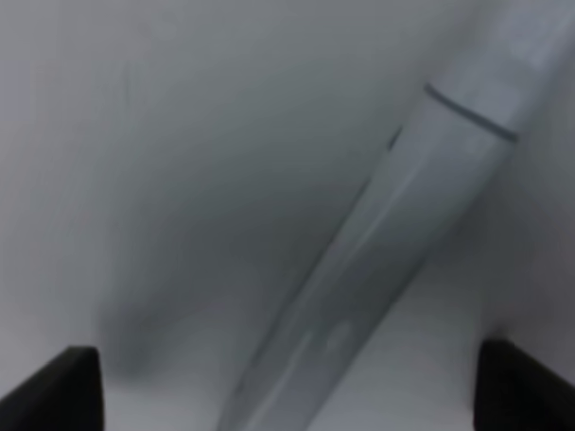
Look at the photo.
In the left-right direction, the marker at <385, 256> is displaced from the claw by 0.019 m right.
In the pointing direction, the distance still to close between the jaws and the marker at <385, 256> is 0.009 m.
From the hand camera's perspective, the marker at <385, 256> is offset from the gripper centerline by 0.024 m up.
